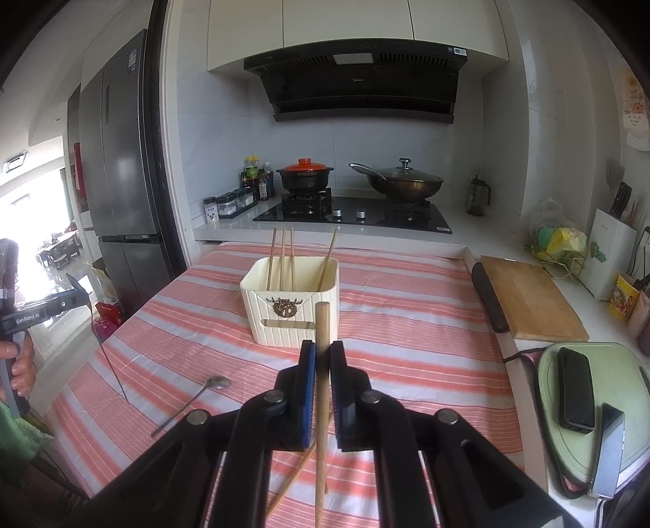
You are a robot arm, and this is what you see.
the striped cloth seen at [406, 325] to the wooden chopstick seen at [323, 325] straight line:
394 mm
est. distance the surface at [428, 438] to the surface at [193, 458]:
71 mm
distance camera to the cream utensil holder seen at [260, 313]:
413 mm
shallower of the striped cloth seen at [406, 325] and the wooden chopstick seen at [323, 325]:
The wooden chopstick
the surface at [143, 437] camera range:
261 mm
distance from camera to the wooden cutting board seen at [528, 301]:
392 mm
